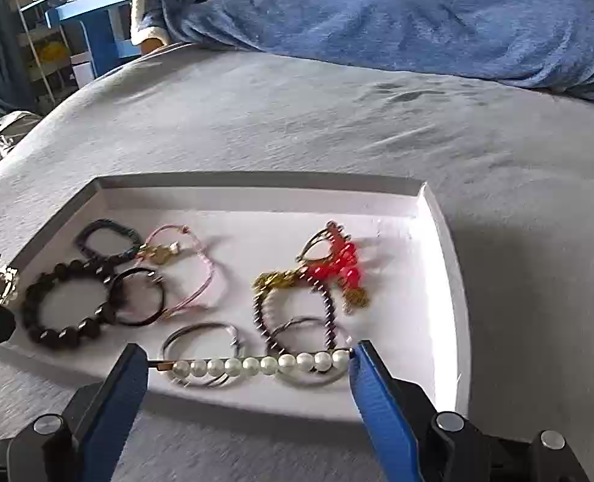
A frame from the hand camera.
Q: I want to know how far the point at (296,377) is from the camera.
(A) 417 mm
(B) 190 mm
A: (B) 190 mm
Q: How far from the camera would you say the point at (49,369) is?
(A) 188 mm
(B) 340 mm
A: (A) 188 mm
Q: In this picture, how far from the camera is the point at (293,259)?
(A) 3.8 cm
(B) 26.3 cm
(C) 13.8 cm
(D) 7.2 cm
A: (B) 26.3 cm
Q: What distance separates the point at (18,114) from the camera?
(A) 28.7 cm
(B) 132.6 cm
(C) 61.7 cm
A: (B) 132.6 cm
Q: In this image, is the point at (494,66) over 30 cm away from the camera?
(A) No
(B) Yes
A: (B) Yes
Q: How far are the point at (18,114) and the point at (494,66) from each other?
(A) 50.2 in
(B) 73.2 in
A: (B) 73.2 in
